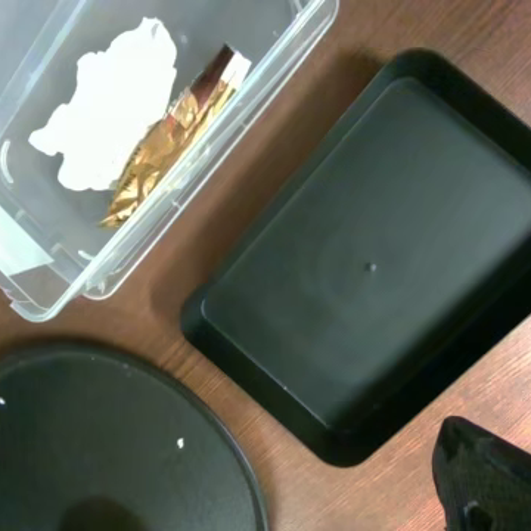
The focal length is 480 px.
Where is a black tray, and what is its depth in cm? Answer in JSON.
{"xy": [435, 220], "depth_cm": 36.4}
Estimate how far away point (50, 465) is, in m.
0.491
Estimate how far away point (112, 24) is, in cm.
40.1
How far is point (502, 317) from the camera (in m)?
0.353
